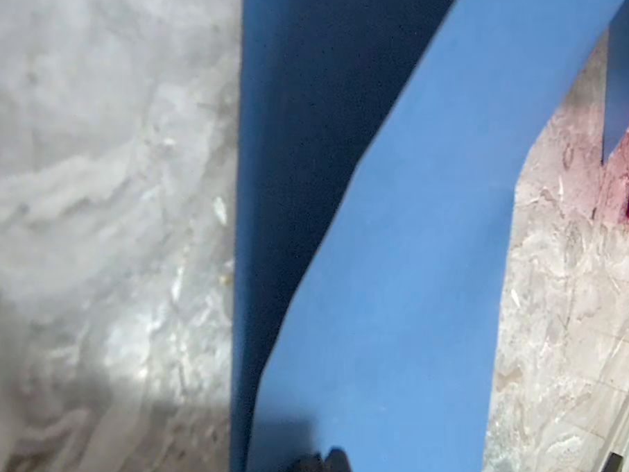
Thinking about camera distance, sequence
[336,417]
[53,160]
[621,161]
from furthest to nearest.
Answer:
[621,161], [336,417], [53,160]

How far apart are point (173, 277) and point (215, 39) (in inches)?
1.27

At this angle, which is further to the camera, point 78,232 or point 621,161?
point 621,161

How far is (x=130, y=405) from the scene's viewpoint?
67 mm

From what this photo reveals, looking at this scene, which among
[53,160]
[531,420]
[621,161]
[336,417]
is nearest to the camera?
[53,160]

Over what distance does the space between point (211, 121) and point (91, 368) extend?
1.36 inches

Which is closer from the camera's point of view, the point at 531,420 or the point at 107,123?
the point at 107,123

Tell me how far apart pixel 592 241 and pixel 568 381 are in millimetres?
75

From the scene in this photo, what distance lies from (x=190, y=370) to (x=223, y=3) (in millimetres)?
51

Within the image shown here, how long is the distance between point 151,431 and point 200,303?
1.8 cm

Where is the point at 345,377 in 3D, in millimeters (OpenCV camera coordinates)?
(7, 28, 101)

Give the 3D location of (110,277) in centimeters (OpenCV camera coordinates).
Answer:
(-2.6, 0.5, 6.1)

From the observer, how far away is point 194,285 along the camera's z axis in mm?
71

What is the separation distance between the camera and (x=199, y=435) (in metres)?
0.077

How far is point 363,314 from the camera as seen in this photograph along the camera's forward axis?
0.101 metres

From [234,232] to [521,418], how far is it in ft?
0.603

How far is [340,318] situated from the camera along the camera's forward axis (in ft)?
0.314

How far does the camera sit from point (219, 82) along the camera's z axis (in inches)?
2.61

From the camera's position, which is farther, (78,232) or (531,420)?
(531,420)

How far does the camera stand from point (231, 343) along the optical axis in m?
0.078

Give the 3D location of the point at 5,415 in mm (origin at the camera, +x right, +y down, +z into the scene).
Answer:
(-35, 19, 56)

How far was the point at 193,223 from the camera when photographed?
2.69 inches

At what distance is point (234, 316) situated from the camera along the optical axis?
0.077 meters
